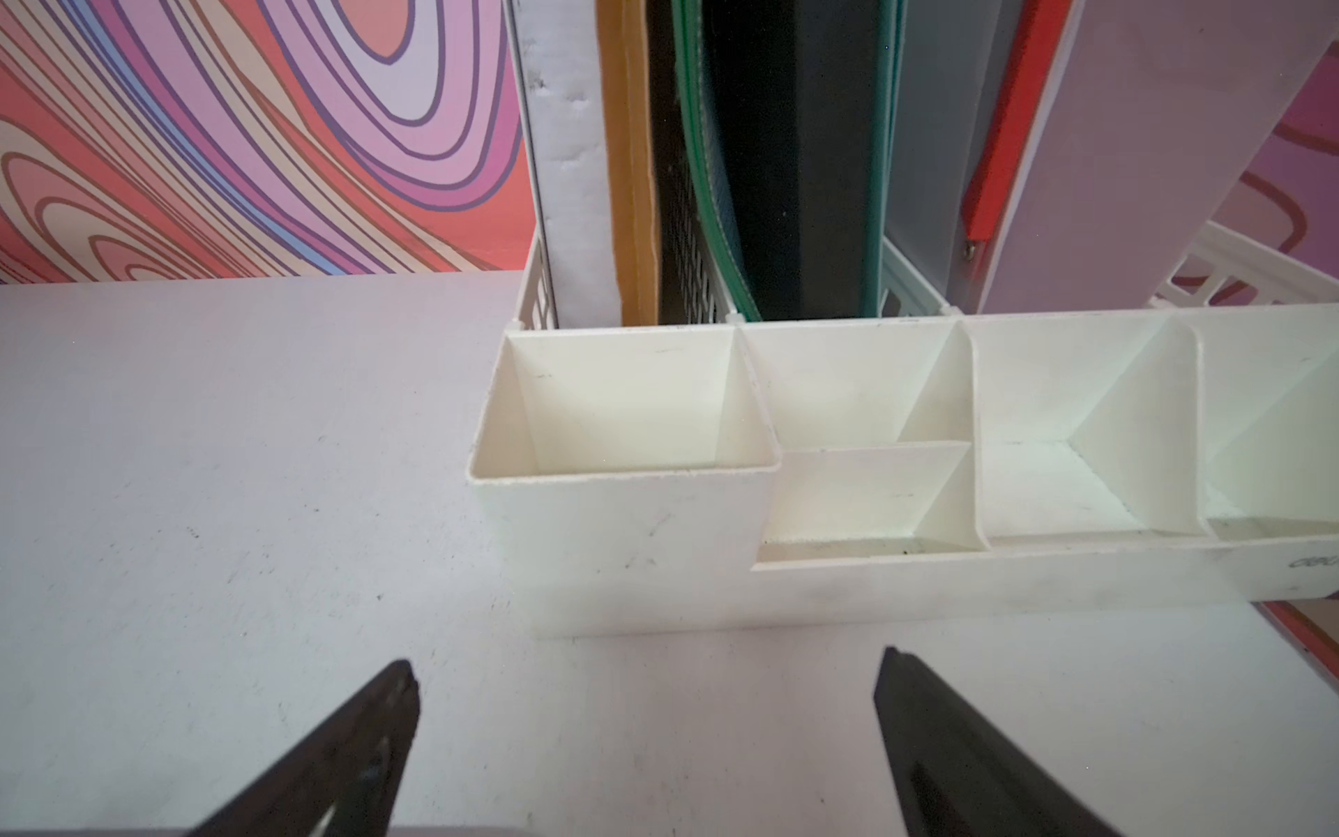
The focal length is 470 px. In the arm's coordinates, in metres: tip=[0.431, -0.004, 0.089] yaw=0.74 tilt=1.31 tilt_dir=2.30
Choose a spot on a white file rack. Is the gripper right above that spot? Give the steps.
White file rack: pixel (732, 475)
Where the gripper would land: (645, 798)
Offset right in the image ≈ 0.023 m
Offset up in the image ≈ 0.050 m
Image right, in the arm's axes = (cos(yaw), sin(yaw)) = (cos(0.74), sin(0.74)) = (0.738, 0.674)
Image up, in the arm's axes = (-sin(yaw), cos(yaw)) = (-0.674, 0.738)
Move = offset right × image right + offset up × image up = 0.023 × (0.738, 0.674) + 0.050 × (-0.674, 0.738) = (-0.017, 0.052) m
Target = tip + move = (0.431, -0.004) + (-0.017, 0.052) = (0.414, 0.048) m
Length of the move = √((-0.017)² + 0.052²) = 0.055 m
Lined up (within 0.02 m)? 0.055 ≥ 0.02, so no
